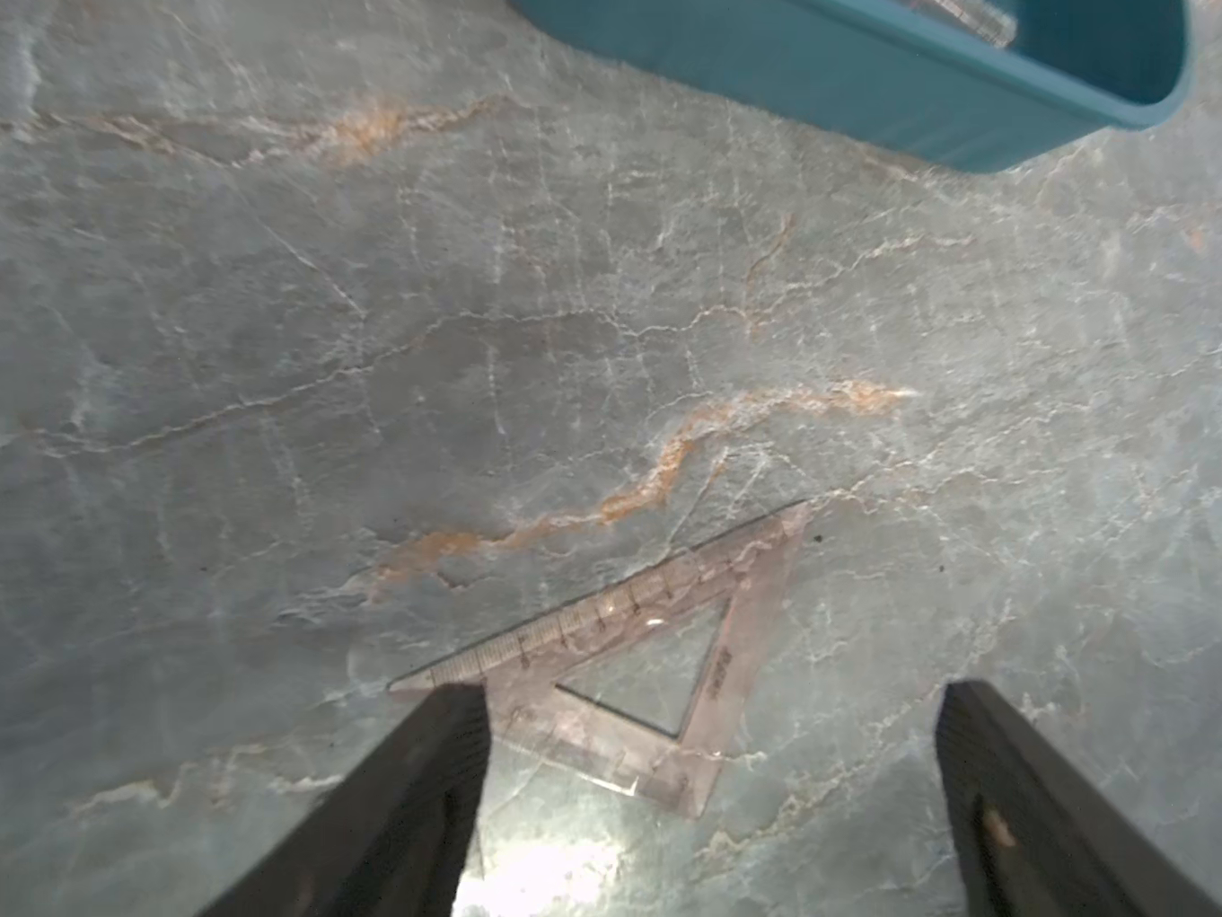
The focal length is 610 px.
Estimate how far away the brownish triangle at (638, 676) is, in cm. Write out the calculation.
Physical span ≈ 6.4 cm
Endpoints: (599, 589), (700, 814)
Span in the image = √((700 - 599)² + (814 - 589)²) = 247 px
Depth = focal length × physical span / span in the image = 610 × 6.4 / 247 = 15.8 cm
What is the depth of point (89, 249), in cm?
12.7
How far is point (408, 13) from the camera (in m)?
0.161
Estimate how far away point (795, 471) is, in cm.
19.1
